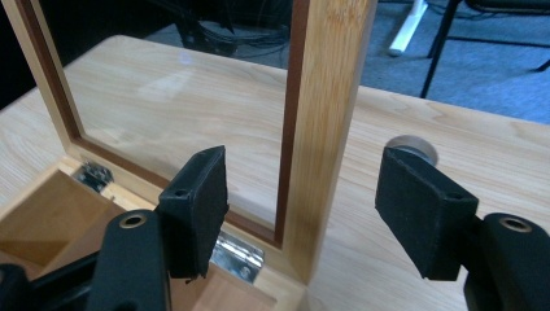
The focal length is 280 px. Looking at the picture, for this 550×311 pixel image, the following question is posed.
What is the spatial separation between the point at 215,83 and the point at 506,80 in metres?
1.284

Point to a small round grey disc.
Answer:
(411, 148)

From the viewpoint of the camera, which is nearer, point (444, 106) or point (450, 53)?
point (444, 106)

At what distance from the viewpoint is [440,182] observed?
7.5 centimetres

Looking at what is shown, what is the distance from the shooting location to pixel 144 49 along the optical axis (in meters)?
0.479

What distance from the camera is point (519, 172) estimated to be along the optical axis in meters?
0.252

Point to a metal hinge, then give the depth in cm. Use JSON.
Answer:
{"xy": [240, 255], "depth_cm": 16.6}

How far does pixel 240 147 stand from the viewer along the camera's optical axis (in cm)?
31.5

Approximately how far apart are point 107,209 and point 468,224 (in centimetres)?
21.3

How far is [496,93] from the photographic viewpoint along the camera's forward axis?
1106 millimetres

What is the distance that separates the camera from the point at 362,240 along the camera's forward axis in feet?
0.768

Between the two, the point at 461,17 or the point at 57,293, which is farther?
the point at 461,17

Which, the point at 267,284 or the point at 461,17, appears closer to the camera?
the point at 267,284

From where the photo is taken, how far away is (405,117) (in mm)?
310

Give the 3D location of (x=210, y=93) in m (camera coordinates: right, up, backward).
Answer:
(-0.086, 0.083, -0.381)

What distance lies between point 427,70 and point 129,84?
1251mm

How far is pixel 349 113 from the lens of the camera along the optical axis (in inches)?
4.05

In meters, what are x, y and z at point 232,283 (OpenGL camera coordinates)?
(-0.030, -0.094, -0.205)

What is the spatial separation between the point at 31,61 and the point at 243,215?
0.602ft
